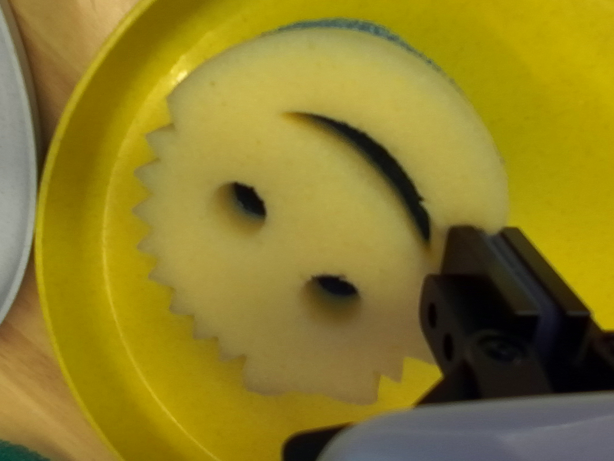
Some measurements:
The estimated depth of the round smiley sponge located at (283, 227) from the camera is 164 millimeters.
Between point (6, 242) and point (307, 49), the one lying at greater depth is point (6, 242).
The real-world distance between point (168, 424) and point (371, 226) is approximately 139 millimeters.
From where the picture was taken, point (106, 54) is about 172 millimeters away.
